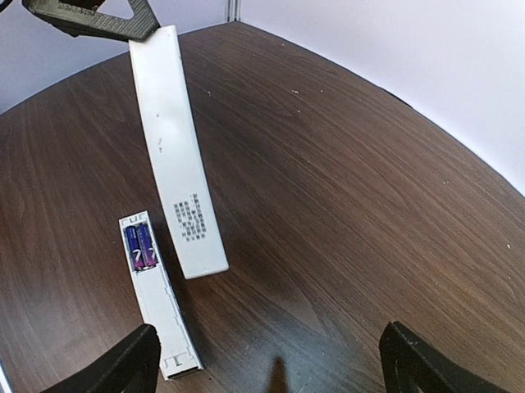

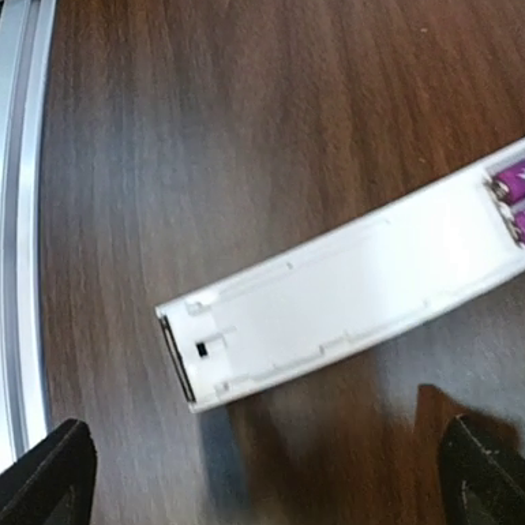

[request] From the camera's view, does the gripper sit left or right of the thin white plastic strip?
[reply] left
